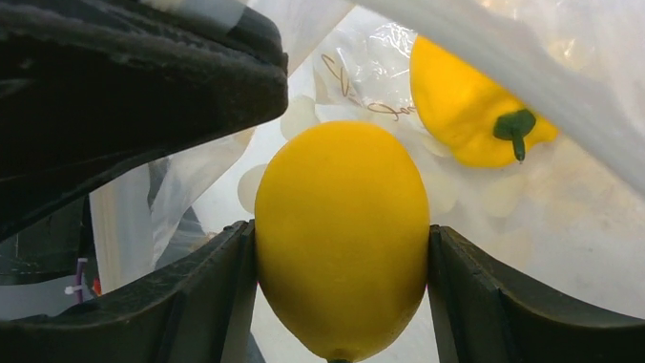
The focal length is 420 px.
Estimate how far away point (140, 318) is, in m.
0.065
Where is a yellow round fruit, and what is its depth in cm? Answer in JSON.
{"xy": [341, 197], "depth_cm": 12.2}
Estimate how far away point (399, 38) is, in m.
0.293
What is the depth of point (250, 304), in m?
0.134
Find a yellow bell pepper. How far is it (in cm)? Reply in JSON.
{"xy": [479, 120], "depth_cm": 19.8}
